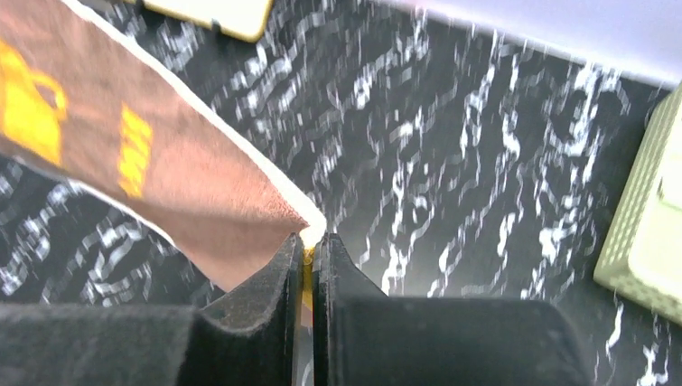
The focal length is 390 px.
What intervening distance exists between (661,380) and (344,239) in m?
0.369

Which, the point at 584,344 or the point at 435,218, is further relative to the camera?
the point at 435,218

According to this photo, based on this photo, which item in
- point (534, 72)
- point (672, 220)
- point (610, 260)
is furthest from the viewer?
point (534, 72)

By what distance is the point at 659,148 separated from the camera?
1.463 ft

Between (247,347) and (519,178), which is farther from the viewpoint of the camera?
(519,178)

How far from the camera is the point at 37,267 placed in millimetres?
491

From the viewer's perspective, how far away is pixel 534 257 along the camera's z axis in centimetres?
47.0

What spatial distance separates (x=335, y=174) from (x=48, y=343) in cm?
49.4

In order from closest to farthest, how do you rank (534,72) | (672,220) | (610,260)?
1. (610,260)
2. (672,220)
3. (534,72)

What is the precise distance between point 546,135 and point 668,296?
237 millimetres

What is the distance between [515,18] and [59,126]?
1.958 ft

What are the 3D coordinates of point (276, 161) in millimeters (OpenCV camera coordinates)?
(-88, -43, 537)

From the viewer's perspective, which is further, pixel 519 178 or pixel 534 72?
pixel 534 72

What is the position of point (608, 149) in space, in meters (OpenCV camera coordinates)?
(0.352, -0.057, 0.519)

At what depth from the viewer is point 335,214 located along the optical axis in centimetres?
50.1

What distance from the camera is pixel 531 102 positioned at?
0.552m

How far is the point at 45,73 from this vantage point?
0.283 metres

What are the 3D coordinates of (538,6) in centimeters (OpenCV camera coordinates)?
(28.1, -26.4, 55.9)

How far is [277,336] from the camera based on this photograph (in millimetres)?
71

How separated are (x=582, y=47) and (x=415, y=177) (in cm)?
32.4

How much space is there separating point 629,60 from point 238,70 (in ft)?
1.860

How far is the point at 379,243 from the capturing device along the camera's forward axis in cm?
48.4

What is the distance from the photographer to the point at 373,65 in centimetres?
58.9
